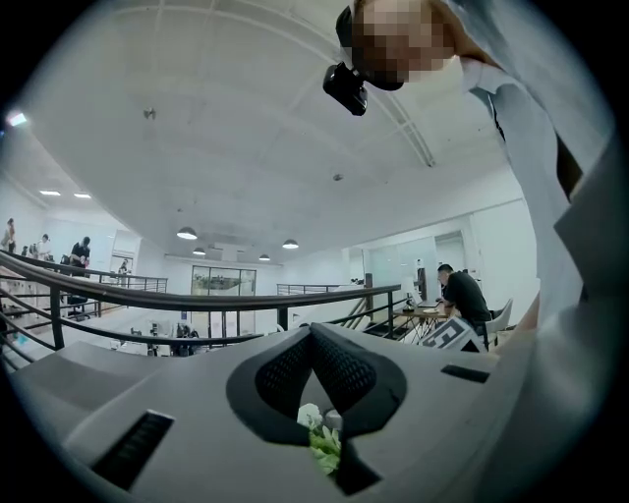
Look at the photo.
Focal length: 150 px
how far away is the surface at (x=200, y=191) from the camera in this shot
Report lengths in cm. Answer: That's 336.7cm.
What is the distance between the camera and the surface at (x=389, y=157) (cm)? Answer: 264.9cm, roughly.
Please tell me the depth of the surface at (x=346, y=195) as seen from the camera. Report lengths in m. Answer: Depth: 4.214m.
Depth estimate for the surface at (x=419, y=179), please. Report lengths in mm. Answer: 2649mm.
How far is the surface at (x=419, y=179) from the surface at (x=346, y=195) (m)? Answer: Roughly 2.057m.
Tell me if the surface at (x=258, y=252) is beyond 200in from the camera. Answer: yep
